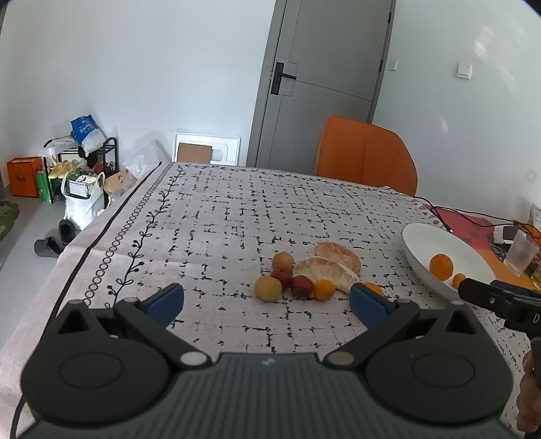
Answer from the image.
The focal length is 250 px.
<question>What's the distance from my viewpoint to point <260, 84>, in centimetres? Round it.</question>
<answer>151 cm</answer>
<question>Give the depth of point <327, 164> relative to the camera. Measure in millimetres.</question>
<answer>791 mm</answer>
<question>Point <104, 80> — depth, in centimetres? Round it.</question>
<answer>132 cm</answer>
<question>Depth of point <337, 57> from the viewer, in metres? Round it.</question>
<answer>1.44 m</answer>
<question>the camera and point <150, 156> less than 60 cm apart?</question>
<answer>no</answer>
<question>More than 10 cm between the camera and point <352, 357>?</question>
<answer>no</answer>
